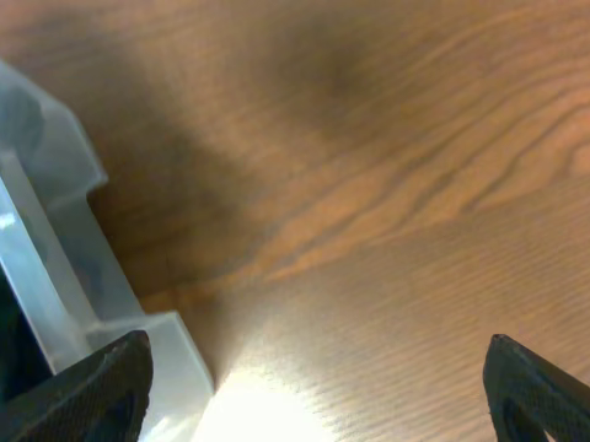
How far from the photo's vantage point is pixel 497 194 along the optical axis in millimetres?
261

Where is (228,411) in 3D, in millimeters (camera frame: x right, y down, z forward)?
(-44, 127, 267)

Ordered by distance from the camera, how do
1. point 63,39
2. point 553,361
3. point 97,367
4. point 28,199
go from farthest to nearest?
point 63,39 > point 553,361 > point 28,199 > point 97,367

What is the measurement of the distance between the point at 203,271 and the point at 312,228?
8.0 cm

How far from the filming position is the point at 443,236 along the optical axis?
0.861ft

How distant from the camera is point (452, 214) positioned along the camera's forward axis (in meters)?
0.263

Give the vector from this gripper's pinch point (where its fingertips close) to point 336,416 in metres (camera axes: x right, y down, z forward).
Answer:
(0.022, 0.095, 0.166)

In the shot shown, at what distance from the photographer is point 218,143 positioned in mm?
280

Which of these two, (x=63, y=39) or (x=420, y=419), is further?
(x=63, y=39)

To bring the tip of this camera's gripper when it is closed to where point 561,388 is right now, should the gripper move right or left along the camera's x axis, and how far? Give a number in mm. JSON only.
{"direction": "right", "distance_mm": 40}

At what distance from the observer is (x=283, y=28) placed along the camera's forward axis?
28.2 centimetres

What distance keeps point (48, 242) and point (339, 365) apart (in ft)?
0.608

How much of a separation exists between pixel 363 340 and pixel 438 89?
17.9cm

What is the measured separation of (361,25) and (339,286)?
0.183 m

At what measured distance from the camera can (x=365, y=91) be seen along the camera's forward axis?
0.273 metres

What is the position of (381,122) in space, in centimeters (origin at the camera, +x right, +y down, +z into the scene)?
(6.0, -6.8, 27.1)

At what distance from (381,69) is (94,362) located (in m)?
0.256

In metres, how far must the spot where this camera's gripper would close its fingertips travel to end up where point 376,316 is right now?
0.178

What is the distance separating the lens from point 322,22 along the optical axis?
279 millimetres

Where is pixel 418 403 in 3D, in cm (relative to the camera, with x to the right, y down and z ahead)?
(8.1, 12.0, 25.7)

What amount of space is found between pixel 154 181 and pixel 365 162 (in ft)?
0.480

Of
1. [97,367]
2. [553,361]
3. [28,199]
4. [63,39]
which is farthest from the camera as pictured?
[63,39]

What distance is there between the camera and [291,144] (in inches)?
10.85

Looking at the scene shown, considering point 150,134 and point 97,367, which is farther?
point 150,134

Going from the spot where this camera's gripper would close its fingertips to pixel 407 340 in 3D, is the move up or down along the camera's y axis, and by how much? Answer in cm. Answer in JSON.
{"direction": "down", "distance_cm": 4.5}

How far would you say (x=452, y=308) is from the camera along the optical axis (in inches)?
10.19
